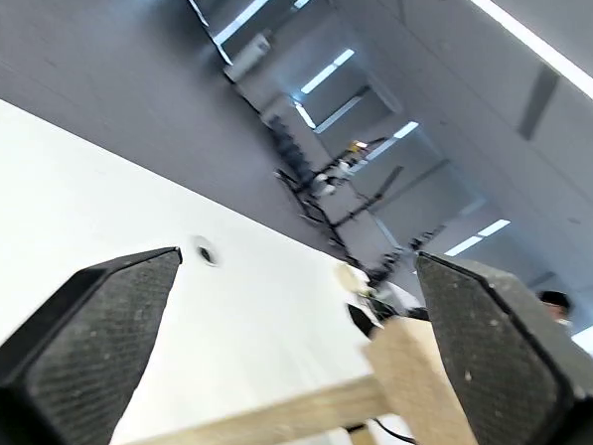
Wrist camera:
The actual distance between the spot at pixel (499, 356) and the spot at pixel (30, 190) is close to 0.374 meters.
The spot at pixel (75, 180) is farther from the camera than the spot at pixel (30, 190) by 0.054 meters.
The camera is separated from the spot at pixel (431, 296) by 0.087 meters.
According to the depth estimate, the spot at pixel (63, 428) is 0.050 meters from the camera.
